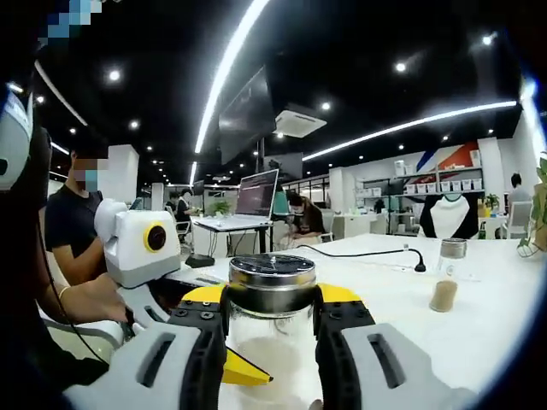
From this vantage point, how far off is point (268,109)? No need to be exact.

0.7 metres or so.

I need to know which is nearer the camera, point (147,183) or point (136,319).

Point (136,319), by the look of it.

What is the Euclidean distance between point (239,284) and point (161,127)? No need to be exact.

I get 4.5 metres.

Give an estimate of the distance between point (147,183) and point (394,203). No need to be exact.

7.5 metres or so.

